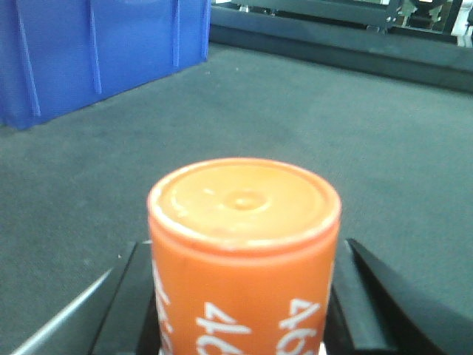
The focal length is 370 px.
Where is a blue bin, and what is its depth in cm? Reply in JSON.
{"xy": [72, 53], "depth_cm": 45.2}
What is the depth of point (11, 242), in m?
0.27
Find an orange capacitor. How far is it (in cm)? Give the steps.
Pixel: (244, 228)
Opposite edges: (153, 256), (334, 256)
Span in pixels = 334 - 153 = 181 px
Real span ≈ 3.7 cm
Depth = focal length · real span / span in pixels = 370 · 3.7 / 181 = 7.6 cm
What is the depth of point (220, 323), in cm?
7.0
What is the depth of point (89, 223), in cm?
30.0
